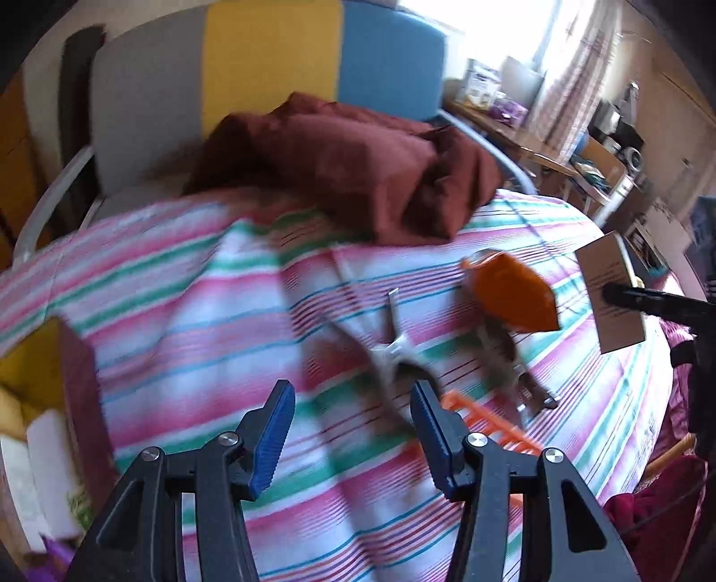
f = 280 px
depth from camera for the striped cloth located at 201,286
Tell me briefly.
Approximately 200 millimeters.

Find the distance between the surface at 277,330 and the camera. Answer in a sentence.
That's 210 millimeters.

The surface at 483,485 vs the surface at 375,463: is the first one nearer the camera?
Yes

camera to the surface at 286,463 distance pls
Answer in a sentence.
The camera is 153 millimeters from the surface at 286,463.

